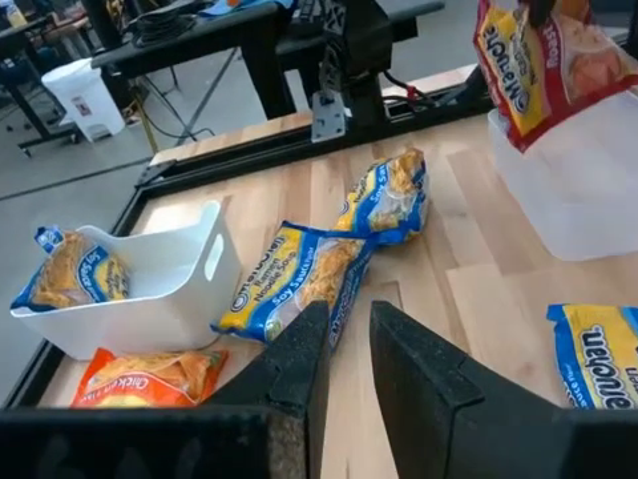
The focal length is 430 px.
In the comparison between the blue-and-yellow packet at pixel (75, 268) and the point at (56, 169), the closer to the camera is the blue-and-yellow packet at pixel (75, 268).
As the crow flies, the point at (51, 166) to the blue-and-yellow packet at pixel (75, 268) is 12.4 ft.
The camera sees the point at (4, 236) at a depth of 9.2 ft.
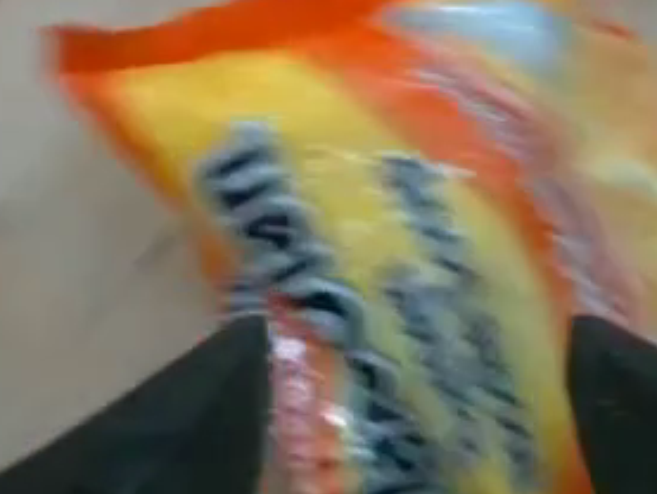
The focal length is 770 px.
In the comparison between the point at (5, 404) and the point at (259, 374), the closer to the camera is the point at (259, 374).
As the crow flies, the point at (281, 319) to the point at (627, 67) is 0.3 ft.
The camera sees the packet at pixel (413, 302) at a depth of 0.4 ft.
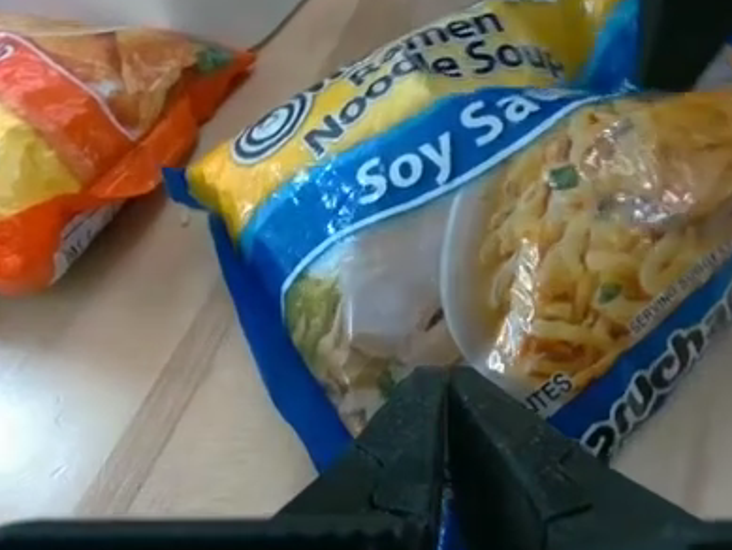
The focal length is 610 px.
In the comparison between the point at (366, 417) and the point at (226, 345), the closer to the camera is the point at (366, 417).
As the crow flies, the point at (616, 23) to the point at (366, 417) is 0.4 ft.
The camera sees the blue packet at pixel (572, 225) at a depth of 0.3 ft.
